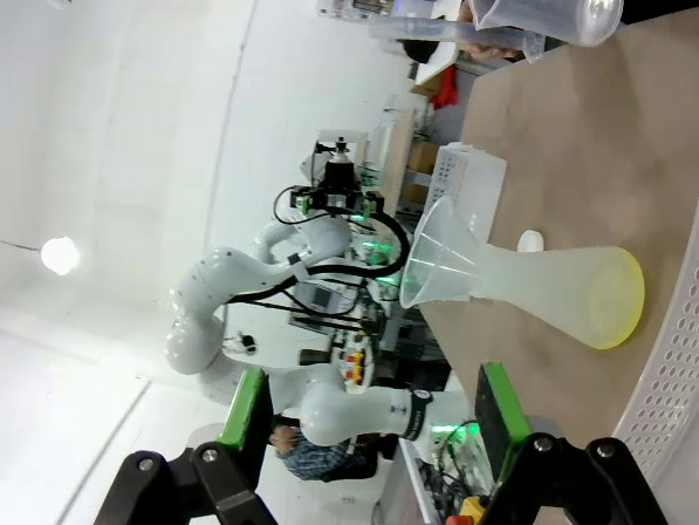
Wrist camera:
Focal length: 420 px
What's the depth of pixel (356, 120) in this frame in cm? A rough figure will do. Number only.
439
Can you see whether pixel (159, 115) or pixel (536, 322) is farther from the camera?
pixel (159, 115)
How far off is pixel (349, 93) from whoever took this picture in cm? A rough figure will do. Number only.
430
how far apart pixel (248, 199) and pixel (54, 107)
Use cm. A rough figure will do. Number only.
275
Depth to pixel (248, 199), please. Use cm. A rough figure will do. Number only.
457
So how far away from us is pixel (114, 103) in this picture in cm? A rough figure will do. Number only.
408
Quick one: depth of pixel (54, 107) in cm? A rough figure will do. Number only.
396
